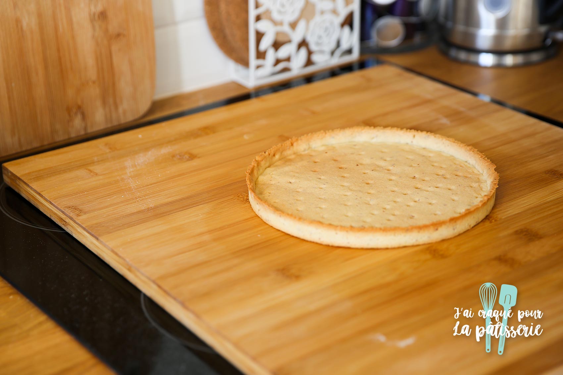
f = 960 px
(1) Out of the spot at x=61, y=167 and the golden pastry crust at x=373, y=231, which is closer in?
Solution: The golden pastry crust at x=373, y=231.
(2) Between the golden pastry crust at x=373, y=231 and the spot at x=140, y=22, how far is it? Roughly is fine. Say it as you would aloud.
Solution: Forty centimetres.
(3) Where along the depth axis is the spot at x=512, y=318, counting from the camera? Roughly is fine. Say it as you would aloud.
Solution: Sixty-eight centimetres.
